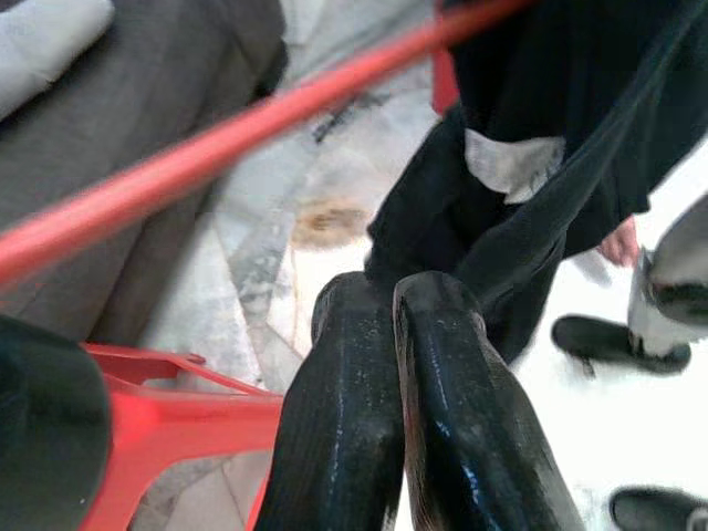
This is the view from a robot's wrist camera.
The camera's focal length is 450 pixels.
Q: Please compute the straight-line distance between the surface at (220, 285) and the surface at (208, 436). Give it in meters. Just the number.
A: 0.418
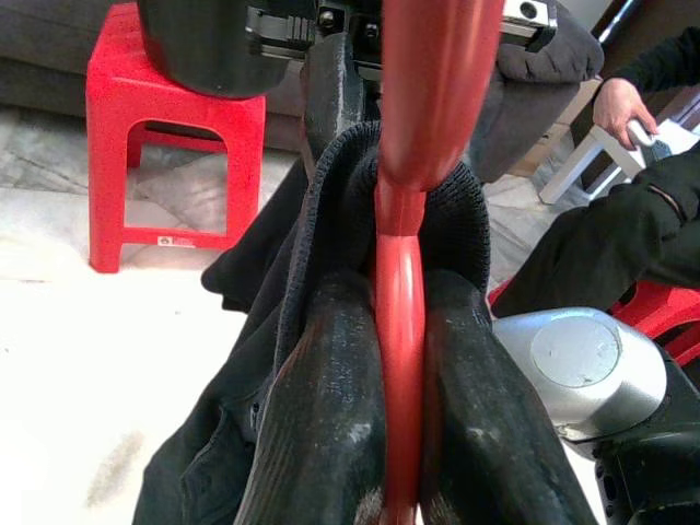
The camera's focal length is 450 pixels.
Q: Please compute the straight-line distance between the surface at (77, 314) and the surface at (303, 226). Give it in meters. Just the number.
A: 0.895
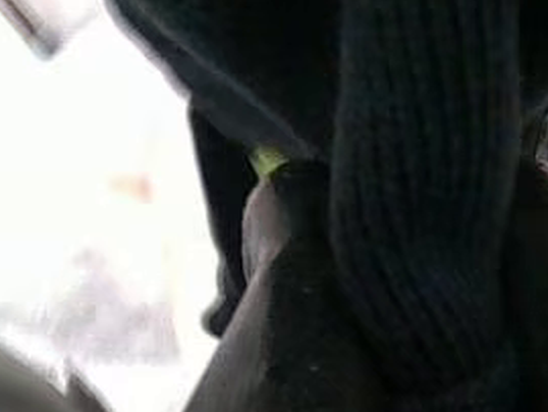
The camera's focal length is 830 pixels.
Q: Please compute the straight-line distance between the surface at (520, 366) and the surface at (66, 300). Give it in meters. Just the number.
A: 0.815
